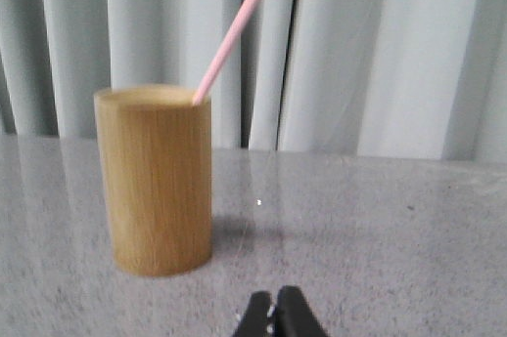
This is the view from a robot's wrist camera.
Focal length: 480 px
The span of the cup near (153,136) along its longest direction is 6.0 in.
